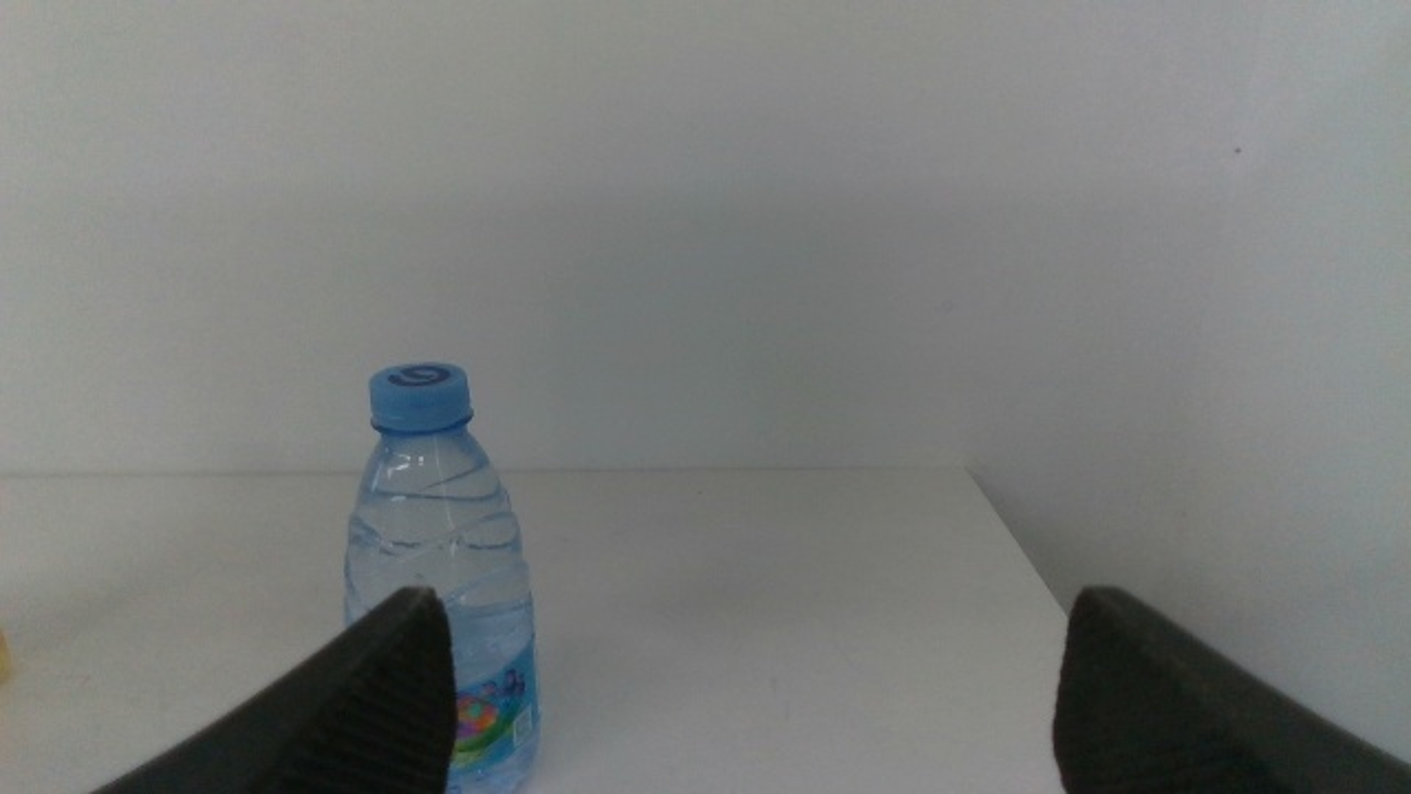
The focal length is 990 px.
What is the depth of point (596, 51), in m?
0.553
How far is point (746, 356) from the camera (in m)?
0.625
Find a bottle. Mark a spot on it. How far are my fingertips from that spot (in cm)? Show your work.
Where the fingertips would meet: pixel (753, 671), depth ≈ 11.9 cm
Bottle: pixel (433, 526), depth ≈ 32.3 cm
Ahead = object depth - fingertip depth = 32.3 - 11.9 = 20.4 cm
Right of the fingertips ≈ -9.1 cm
Down from the fingertips ≈ 0.8 cm
Total distance = sqrt(ahead^2 + right^2 + down^2) = sqrt(20.4^2 + (-9.1)^2 + 0.8^2) = 22.4 cm
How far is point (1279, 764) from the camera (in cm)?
7.8
